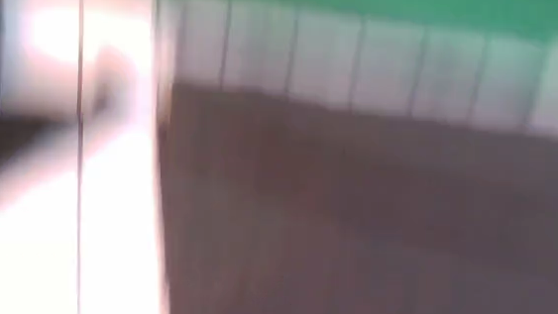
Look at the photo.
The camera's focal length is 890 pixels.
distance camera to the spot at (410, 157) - 605 mm
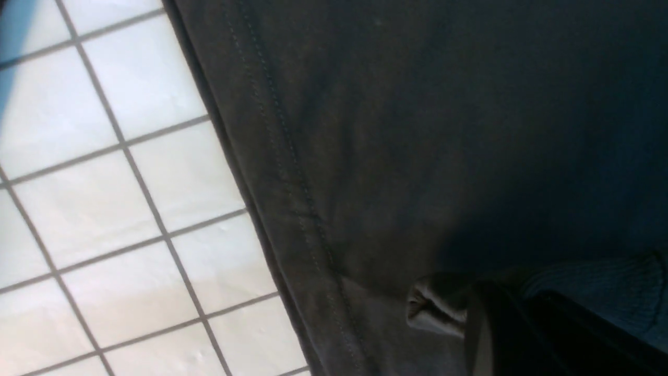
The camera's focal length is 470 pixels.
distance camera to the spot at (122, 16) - 165 mm
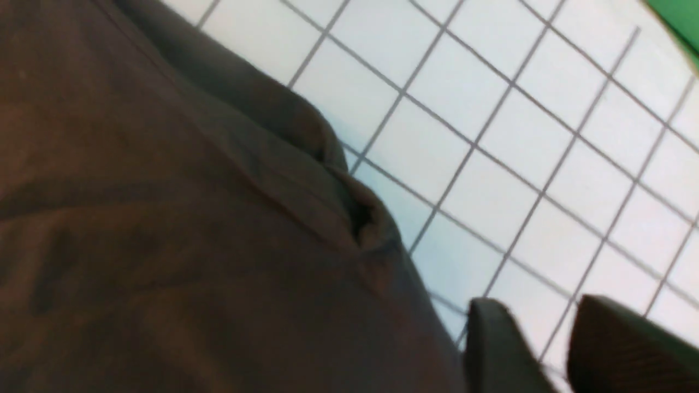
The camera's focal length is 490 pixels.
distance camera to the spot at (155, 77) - 210 mm
